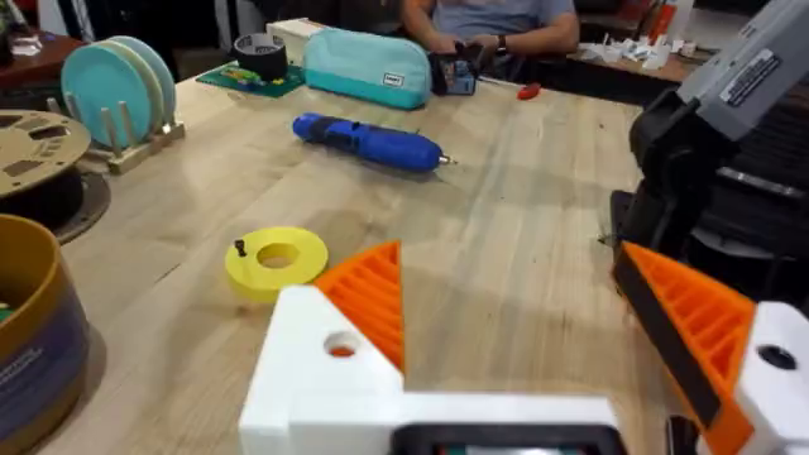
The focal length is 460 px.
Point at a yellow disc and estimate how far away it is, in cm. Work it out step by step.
Location: (285, 259)
Endpoints: (232, 284), (316, 236)
Size in the image = sqrt((316 - 232)^2 + (284 - 236)^2) = 97 px
Actual size: about 8.9 cm
Depth = focal length * actual size / size in the image = 460 * 8.9 / 97 = 42.2 cm
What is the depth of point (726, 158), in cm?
38.7
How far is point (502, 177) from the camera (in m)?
0.603
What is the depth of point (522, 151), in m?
0.674
